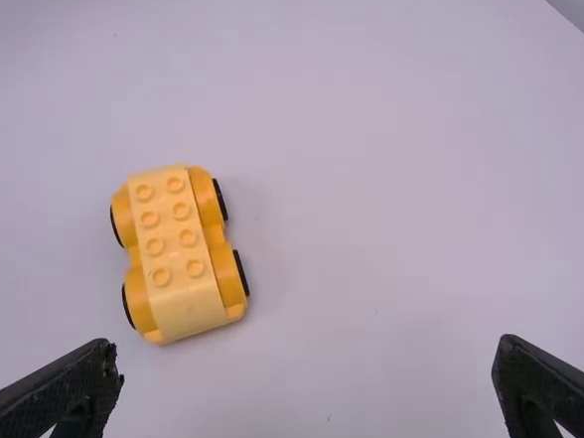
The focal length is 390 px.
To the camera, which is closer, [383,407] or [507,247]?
[383,407]

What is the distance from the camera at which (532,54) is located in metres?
0.326

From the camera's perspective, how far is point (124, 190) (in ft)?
0.695

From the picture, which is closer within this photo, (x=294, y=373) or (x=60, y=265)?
(x=294, y=373)

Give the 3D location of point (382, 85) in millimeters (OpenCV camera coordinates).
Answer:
(71, -104, 300)

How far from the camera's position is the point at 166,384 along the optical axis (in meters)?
0.202

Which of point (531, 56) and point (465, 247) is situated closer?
point (465, 247)

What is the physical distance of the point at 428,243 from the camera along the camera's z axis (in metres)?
0.243

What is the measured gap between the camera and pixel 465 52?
322 mm

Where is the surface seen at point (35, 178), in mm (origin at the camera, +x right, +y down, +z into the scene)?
(-164, -26, 251)

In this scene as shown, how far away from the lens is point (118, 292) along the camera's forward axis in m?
0.222

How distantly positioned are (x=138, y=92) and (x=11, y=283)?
5.93 inches

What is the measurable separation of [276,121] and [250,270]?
11.2 centimetres

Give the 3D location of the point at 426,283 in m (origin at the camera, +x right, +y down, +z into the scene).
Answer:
(0.081, 0.039, 0.231)

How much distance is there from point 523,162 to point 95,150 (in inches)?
11.76

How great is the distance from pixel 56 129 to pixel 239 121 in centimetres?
12.5

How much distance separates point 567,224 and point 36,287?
13.07 inches

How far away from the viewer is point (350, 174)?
0.263 meters

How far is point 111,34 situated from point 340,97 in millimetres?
189

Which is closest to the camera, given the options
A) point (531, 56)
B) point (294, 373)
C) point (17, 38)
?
point (294, 373)

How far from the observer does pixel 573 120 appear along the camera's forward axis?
29.5 centimetres

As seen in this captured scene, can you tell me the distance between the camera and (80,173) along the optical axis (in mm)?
254

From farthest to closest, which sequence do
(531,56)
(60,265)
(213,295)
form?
(531,56) → (60,265) → (213,295)
